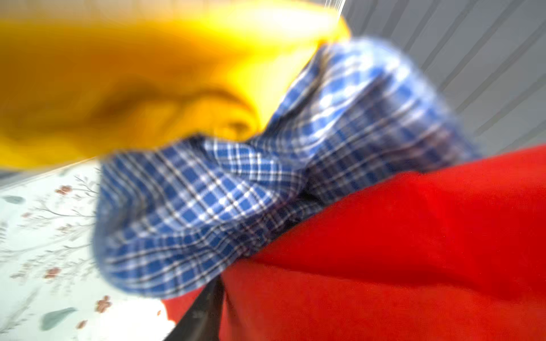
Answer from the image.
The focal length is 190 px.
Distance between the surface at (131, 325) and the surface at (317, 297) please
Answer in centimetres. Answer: The distance is about 29.5cm.
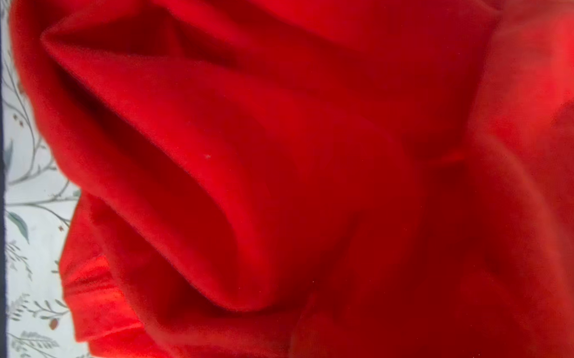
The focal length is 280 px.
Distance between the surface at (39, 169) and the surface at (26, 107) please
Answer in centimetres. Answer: The distance is about 4.4cm.
